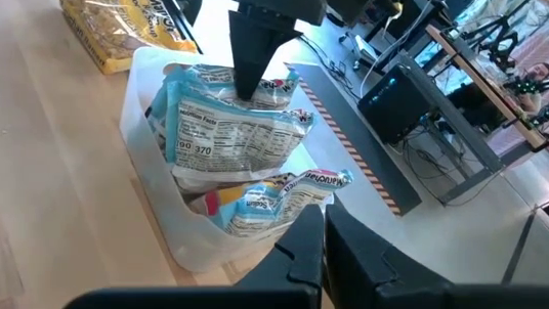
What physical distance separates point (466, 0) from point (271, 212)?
3499 millimetres

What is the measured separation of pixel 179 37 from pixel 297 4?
26.2cm

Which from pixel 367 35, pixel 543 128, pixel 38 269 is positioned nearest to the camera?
pixel 38 269

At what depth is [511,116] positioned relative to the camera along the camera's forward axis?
2.311 meters

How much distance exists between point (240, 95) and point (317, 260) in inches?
9.00

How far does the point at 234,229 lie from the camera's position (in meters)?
0.221

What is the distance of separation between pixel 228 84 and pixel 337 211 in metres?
0.203

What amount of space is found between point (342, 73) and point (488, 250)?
2033 millimetres

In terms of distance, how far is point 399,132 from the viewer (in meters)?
2.701

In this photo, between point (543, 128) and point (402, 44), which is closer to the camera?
point (543, 128)

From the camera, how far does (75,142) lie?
0.300 meters

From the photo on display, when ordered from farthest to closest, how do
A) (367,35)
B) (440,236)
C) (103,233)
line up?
(367,35), (440,236), (103,233)

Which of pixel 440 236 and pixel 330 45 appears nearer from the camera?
pixel 440 236

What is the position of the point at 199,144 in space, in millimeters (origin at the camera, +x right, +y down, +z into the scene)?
(-58, -7, 262)

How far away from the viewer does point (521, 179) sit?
4513 mm

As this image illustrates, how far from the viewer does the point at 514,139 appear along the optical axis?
268.6 centimetres

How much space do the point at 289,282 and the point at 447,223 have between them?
2.879 meters

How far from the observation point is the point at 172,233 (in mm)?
272

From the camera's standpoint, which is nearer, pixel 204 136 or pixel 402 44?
pixel 204 136

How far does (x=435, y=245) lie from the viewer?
2237 millimetres

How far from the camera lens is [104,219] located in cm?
27.2

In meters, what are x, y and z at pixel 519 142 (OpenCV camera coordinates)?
(2.005, -0.097, 2.564)

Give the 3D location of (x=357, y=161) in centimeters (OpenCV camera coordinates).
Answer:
(59.9, 4.9, 234.0)
